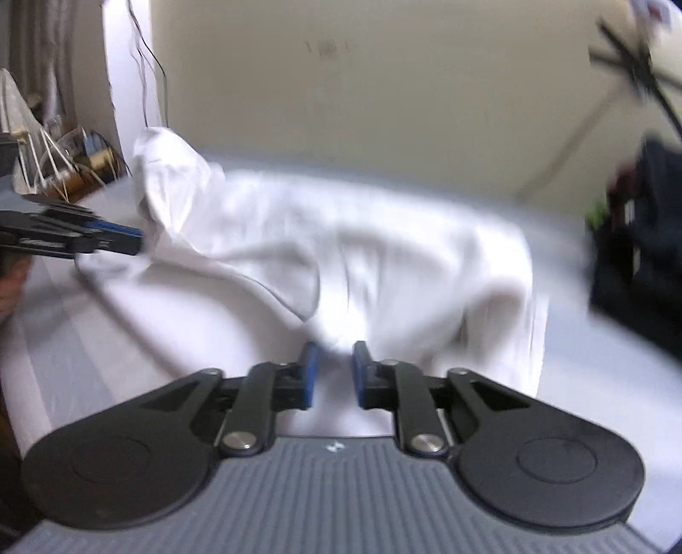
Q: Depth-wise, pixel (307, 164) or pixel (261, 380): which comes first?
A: Pixel (261, 380).
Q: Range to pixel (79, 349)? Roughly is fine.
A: Roughly 7 inches.
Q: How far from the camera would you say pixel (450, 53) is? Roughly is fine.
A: About 12 inches.
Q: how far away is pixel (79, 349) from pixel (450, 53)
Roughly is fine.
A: I'd say 20 inches.
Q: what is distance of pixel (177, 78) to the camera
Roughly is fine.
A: Roughly 22 inches.
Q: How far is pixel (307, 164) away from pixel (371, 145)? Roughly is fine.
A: Around 5 inches, point to point.
